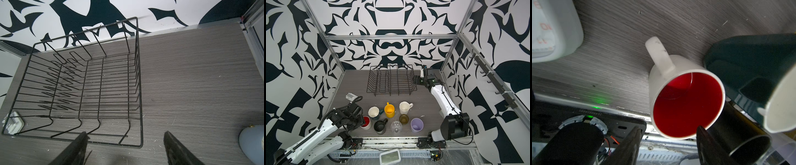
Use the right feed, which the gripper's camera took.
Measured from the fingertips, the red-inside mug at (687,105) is 2.7 inches away.
